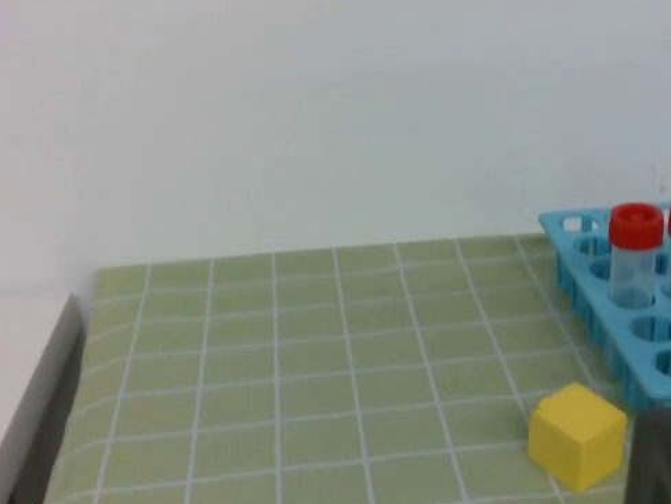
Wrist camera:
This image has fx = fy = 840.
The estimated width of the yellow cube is 6 centimetres.
